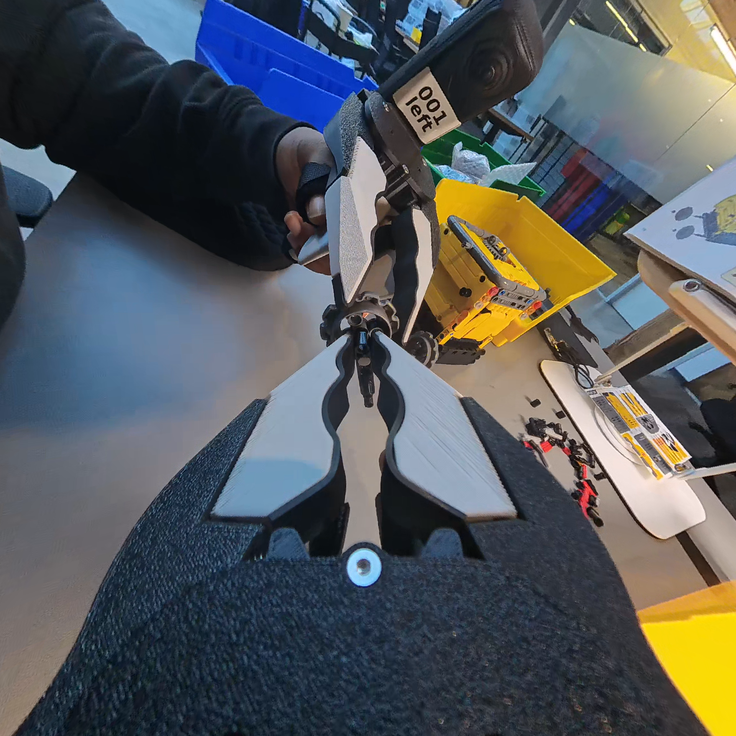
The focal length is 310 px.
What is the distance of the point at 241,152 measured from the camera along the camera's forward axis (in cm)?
22.2

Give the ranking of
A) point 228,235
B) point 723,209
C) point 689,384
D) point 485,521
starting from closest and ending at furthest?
point 485,521, point 228,235, point 723,209, point 689,384

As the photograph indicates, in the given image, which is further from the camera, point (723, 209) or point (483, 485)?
point (723, 209)

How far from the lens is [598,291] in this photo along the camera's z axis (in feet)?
12.369

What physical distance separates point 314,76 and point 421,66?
0.495m

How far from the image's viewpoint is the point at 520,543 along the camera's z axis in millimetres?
59

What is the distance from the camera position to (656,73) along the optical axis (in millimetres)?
3424

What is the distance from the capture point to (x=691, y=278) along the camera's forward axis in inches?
12.07

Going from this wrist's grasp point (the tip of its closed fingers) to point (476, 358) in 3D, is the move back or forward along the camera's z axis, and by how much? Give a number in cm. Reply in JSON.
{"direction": "forward", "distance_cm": 18.8}

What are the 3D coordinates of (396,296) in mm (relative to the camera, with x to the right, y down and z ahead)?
(16, -40, 174)

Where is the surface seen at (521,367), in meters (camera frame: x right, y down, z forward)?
(0.199, -0.001, 0.401)

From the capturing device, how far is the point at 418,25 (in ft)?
12.523

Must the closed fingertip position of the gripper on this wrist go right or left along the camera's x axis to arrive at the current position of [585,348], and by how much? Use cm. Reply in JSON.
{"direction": "right", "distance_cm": 38.1}

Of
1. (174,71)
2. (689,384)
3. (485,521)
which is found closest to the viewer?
(485,521)

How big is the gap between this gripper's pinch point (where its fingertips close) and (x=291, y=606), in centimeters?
11.8

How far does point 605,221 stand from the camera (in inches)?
156.29

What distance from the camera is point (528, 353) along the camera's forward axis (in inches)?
17.11

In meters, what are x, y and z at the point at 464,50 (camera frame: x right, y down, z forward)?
(0.051, -0.169, 0.164)

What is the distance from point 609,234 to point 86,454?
5773 mm

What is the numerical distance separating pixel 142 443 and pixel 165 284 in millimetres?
129

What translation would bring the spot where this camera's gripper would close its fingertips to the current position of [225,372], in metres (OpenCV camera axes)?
(-0.099, 0.017, 0.063)

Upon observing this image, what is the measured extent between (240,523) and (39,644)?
13.3 cm

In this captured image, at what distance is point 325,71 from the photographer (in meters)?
0.533

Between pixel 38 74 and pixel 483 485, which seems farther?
pixel 38 74

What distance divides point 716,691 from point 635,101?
5522 mm

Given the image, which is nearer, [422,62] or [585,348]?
[422,62]

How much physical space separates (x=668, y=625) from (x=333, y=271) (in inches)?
10.38
